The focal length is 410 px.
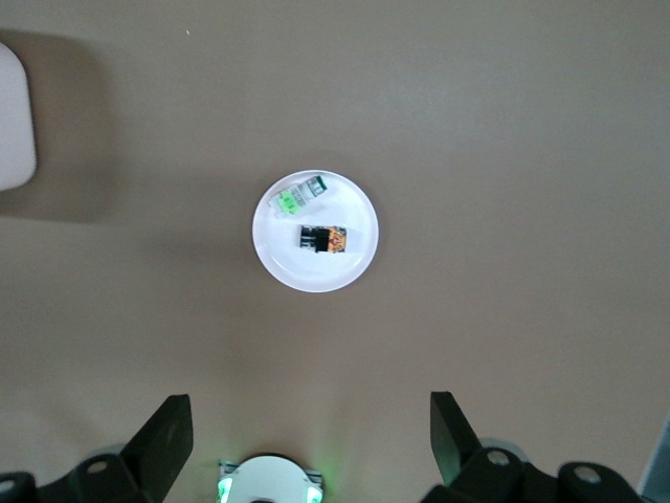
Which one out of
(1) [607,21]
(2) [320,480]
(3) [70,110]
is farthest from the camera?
(2) [320,480]

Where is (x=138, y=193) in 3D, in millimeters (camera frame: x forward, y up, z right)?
(600, 89, -296)

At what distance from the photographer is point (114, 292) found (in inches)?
25.41

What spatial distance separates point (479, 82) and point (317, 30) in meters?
0.230

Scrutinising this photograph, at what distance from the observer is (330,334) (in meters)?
0.661

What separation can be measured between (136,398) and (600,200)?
0.817 meters

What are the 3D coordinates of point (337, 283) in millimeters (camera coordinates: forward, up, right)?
(621, -46, 0)

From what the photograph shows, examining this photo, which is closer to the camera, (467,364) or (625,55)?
(625,55)

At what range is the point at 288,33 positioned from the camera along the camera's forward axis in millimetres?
537

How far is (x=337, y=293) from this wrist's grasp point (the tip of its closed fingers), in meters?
0.477

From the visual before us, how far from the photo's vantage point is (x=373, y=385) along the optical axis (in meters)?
0.687

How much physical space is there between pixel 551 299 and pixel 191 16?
0.667 metres

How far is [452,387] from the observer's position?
68.6cm

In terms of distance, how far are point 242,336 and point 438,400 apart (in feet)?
1.847

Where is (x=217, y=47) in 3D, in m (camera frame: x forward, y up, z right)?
(0.543, 0.277, -0.162)

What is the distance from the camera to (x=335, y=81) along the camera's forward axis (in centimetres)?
55.3

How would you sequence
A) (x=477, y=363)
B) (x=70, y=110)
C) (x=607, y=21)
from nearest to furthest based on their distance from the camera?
(x=607, y=21), (x=70, y=110), (x=477, y=363)

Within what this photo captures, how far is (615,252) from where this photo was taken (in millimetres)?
615

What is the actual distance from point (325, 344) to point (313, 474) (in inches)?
10.58

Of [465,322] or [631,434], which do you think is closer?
[465,322]

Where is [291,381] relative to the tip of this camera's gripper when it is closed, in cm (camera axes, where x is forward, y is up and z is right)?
(52.3, -15.9, -6.7)

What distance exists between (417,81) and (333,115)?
0.404 feet

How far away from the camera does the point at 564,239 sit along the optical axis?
0.610 meters

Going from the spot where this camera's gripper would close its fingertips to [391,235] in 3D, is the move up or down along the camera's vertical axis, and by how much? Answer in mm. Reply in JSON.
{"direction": "up", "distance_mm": 87}

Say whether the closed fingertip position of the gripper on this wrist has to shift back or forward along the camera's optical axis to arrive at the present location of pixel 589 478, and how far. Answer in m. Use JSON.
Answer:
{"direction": "back", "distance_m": 0.071}

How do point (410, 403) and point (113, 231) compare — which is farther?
point (410, 403)

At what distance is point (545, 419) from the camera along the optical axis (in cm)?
70.2
